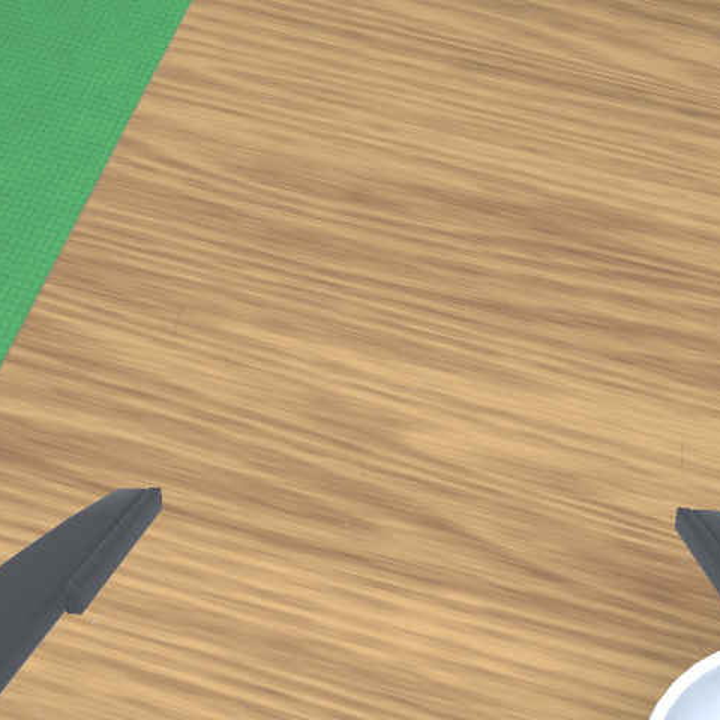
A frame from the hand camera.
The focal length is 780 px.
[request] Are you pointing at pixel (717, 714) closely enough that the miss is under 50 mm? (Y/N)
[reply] N.
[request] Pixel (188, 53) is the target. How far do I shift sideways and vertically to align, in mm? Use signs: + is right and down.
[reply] (-97, -105)
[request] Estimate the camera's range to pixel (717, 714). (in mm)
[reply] 223
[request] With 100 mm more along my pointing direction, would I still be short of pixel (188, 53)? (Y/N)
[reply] Y.
